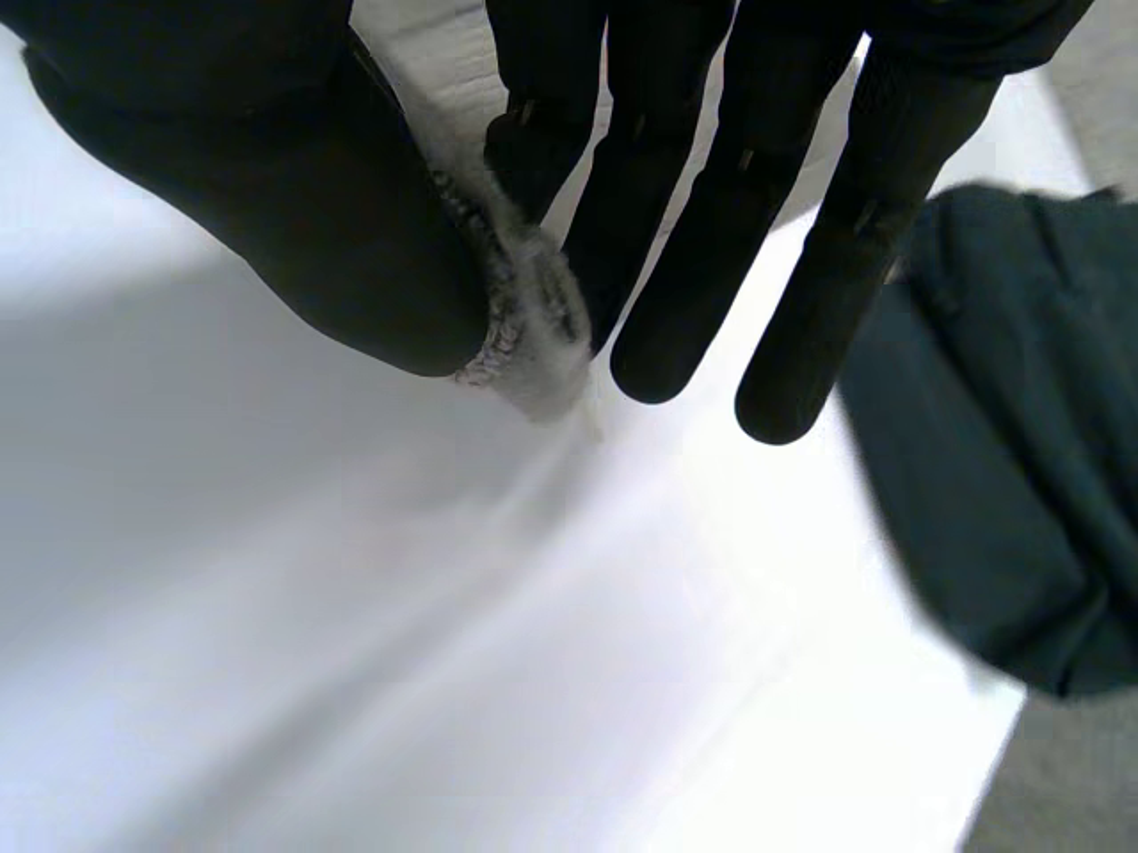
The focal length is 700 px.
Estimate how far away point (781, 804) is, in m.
0.252
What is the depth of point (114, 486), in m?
0.158
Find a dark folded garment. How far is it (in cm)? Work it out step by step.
Position in the image: (1016, 500)
Opposite edges: (988, 185), (988, 663)
Size in the image = 663 − 185 = 478 px
True size ≈ 21.2 cm
Depth = focal length × true size / size in the image = 700 × 21.2 / 478 = 31.0 cm
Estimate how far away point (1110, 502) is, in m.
0.292
